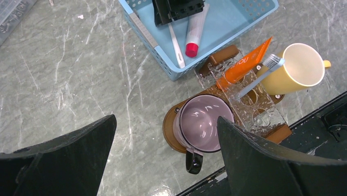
**Question:** Where does the grey-handled brush located at (256, 81) sit laterally compared with the fingertips? Answer in centimetres.
**Answer:** 12.9 right

**Question:** Distance of the yellow mug located at (301, 67) from the gripper fingertips? Answer in centimetres. Number only.
**Answer:** 32.2

**Question:** Say whether the arm needs to shift left or right to align with the purple mug located at (202, 124).
**Answer:** right

